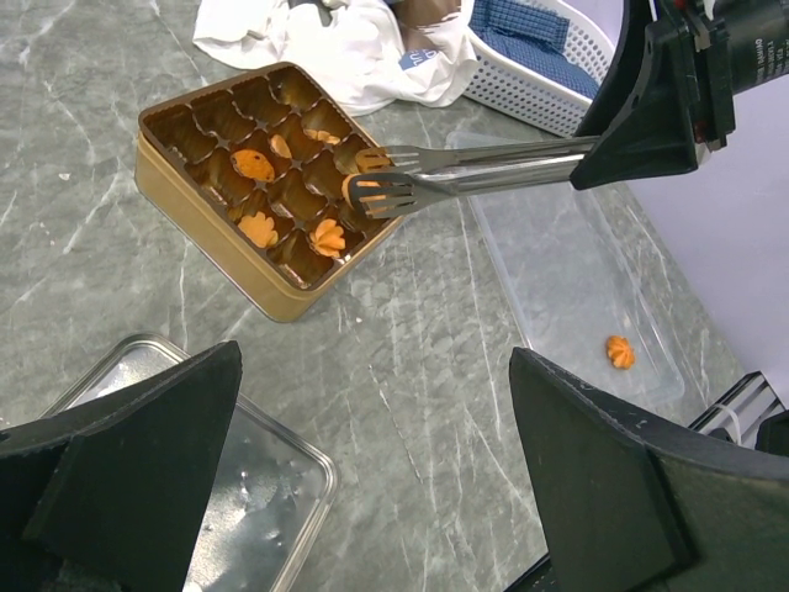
does the tool need to go right to center on the metal tray at <275, 486>
No.
does the tool need to go right to center on the square golden-brown divided tin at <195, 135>
No.
What's the along-axis gap between the gripper tips and the square golden-brown divided tin (inches)?
Measured along the approach axis, the fingertips are short of the square golden-brown divided tin by 10.2 inches.
How far off is the metal tray at <275, 486> from whoever took this picture (inches)?
The depth of the metal tray at <275, 486> is 13.5 inches.
